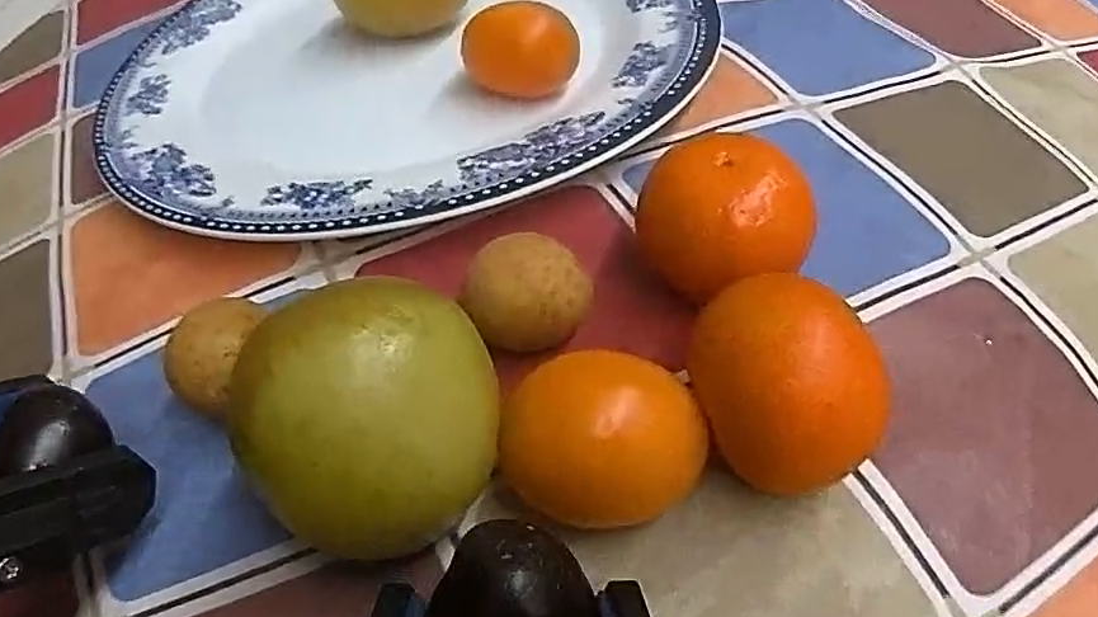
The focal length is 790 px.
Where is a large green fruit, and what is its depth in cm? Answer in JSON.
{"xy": [366, 390], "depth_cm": 11.9}
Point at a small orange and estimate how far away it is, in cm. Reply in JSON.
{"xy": [598, 436], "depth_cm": 13.1}
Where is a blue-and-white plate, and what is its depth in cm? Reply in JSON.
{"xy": [253, 116], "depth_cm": 23.9}
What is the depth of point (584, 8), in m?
0.259
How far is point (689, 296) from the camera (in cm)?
17.0
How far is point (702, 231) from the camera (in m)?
0.158
